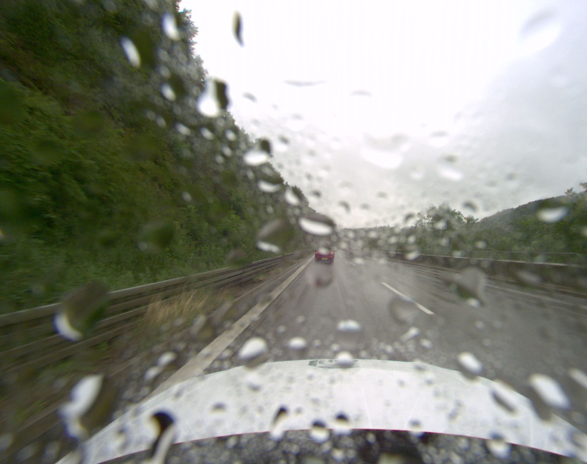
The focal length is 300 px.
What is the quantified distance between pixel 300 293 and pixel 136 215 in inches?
200

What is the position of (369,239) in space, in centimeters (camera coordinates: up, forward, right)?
(-197, 7420, 1925)

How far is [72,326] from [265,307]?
13.5 ft

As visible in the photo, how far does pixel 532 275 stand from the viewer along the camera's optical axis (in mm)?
10551

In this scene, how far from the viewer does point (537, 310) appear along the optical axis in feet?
20.5

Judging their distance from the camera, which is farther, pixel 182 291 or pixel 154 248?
pixel 154 248

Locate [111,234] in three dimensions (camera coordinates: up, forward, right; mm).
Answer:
(-72, 8377, -4568)

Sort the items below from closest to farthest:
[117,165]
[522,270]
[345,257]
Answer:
[117,165] < [522,270] < [345,257]

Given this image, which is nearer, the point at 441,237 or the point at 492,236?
the point at 441,237

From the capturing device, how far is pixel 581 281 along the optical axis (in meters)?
8.31

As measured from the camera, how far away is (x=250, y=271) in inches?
480

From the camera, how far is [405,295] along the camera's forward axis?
8914mm

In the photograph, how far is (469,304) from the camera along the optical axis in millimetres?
7125

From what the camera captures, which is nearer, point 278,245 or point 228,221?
point 228,221

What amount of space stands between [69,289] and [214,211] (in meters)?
10.6

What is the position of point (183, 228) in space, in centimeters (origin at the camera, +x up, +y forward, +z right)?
(10, 1173, -395)

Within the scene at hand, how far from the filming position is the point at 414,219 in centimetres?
6024

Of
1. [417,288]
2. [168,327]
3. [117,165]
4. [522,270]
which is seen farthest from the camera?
[522,270]

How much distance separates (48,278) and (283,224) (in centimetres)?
3801

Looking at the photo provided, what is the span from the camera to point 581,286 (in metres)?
8.31

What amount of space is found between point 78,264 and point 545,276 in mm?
13930

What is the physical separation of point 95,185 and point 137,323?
13.3 feet

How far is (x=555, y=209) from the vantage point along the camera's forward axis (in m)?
17.8
